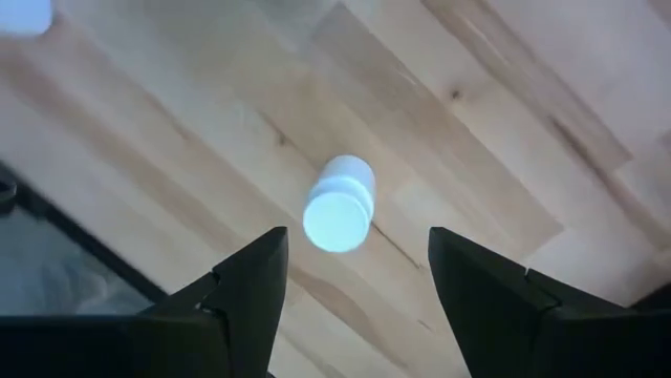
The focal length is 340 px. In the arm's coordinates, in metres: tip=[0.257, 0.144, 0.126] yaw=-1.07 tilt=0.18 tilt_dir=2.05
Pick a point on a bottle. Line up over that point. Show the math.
Bottle: pixel (341, 205)
Spot straight below the gripper: (384, 147)
Error right in the image ≈ -0.017 m
Error up in the image ≈ -0.013 m
Image right, in the arm's axes = (cos(yaw), sin(yaw)) = (cos(-1.07), sin(-1.07)) = (0.480, -0.877)
Image up, in the arm's axes = (-sin(yaw), cos(yaw)) = (0.877, 0.480)
Move = error right × image right + error up × image up = -0.017 × (0.480, -0.877) + (-0.013) × (0.877, 0.480) = (-0.020, 0.009) m
Target = tip + move = (0.257, 0.144) + (-0.020, 0.009) = (0.237, 0.153) m
Distance to move = √((-0.020)² + 0.009²) = 0.022 m
Lined up before moving (within 0.02 m)? 0.022 ≥ 0.02, so no
